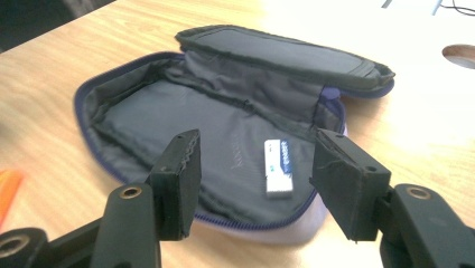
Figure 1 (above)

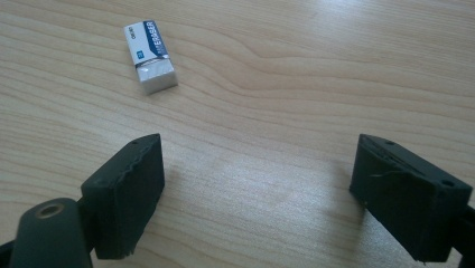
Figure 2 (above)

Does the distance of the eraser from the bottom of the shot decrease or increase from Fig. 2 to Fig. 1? decrease
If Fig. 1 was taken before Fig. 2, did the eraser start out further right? yes
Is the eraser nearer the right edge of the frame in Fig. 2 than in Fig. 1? no
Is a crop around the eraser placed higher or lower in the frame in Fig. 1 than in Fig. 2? lower
